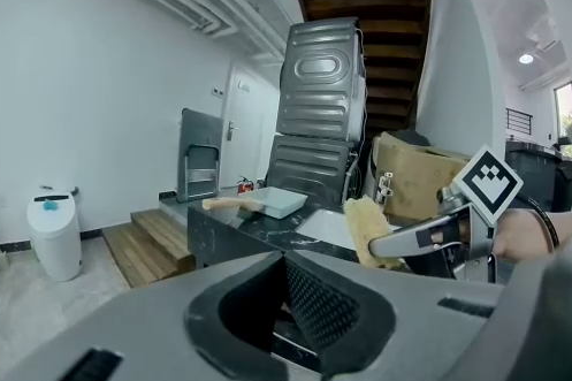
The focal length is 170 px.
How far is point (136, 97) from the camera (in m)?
1.43
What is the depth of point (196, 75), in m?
2.03
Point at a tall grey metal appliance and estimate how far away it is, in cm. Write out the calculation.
Position in the image: (319, 130)
Edge pixels: (279, 101), (364, 112)
Apparent span = √((364 − 279)² + (112 − 101)²) = 86 px
Actual span ≈ 55.1 cm
Depth = focal length × actual span / apparent span = 170 × 55.1 / 86 = 108.9 cm
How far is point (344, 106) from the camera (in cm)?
96.6
